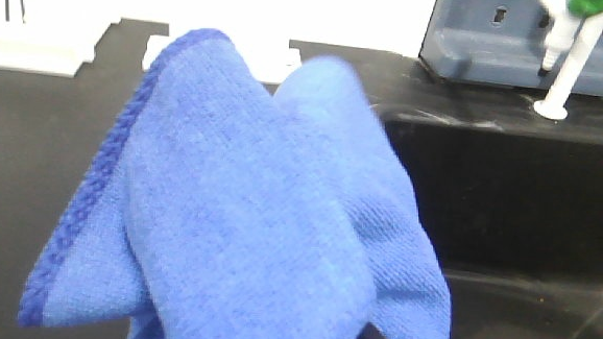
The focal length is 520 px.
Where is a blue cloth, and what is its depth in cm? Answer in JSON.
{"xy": [238, 218], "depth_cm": 10.0}
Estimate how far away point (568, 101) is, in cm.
74.2
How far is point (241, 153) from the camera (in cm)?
10.7
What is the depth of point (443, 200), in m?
0.736
